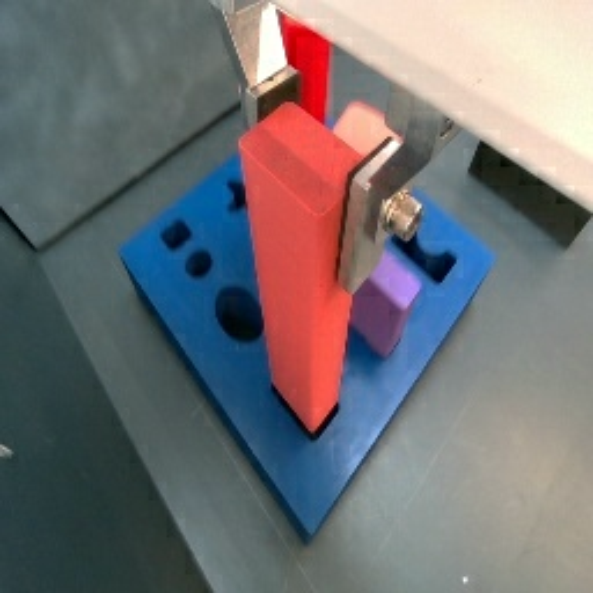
Give me the depth of the surface at (401, 506).
A. 0.45 m B. 0.27 m
=> B
So how far away from us is the surface at (130, 258) in this picture?
A. 0.30 m B. 0.51 m
=> A
closer to camera: the surface at (311, 406) or the surface at (566, 471)?
A. the surface at (311, 406) B. the surface at (566, 471)
=> A
Depth of the surface at (68, 411) from the viewer?
A. 0.52 m B. 0.24 m C. 0.11 m D. 0.05 m
=> B
Distance of the surface at (387, 383) from the lens?
A. 0.26 m B. 0.03 m C. 0.13 m D. 0.06 m
=> A
